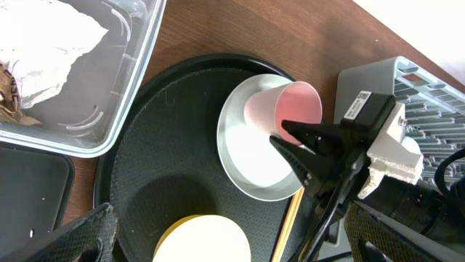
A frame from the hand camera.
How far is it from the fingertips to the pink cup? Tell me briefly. 227 millimetres from the fingertips.
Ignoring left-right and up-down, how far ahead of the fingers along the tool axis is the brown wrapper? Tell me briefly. It's 122 millimetres.
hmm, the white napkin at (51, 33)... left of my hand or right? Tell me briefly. Easy: left.
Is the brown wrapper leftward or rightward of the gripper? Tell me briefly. Hmm, left.
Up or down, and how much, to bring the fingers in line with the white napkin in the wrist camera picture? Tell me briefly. Looks like 58 millimetres up.
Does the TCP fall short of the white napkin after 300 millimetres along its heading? no
